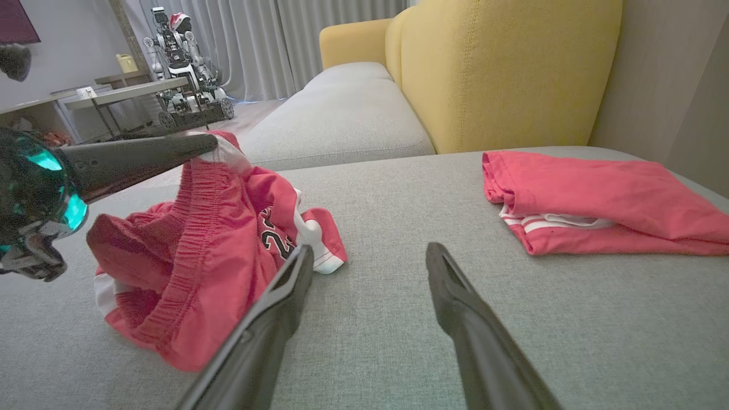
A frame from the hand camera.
In this picture, how far from the camera is point (552, 248)? I need it in centimeters.
Approx. 23.9 centimeters

How far from the camera would you say point (365, 40) is? I need it in centimeters.
Approx. 244.0 centimeters

How much distance separates the camera from point (257, 135)? I need it in centimeters.
Approx. 79.2 centimeters

Compute the depth of point (376, 341) in camera coordinates. I need it in centimeters.
Approx. 20.1 centimeters

Depth to point (478, 189), please. I need it in centimeters.
Approx. 34.8 centimeters

Does point (106, 227) sit beyond the 8 centimeters mark from the camera? Write 1 for yes and 0 for no.
1

Point (293, 270): less than 13 centimeters from camera? Write 1 for yes and 0 for no.
1

